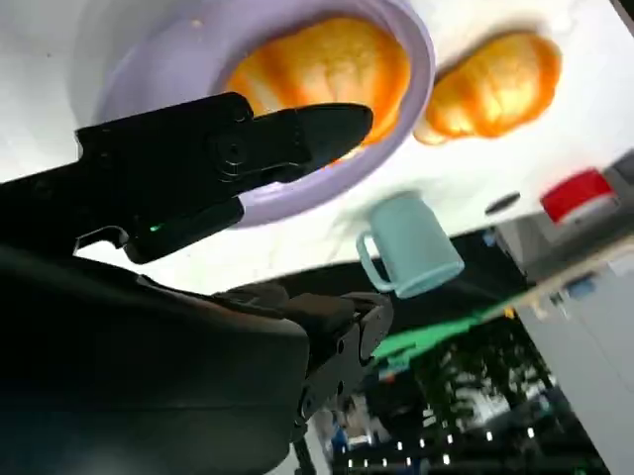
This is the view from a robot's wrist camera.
- Is the separation between the plate located at (x=130, y=74) and the camera under 70 millimetres? If it isn't there, say 'not visible'.
- no
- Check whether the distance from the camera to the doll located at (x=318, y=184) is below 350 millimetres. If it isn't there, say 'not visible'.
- not visible
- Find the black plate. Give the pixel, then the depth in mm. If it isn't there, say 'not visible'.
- not visible
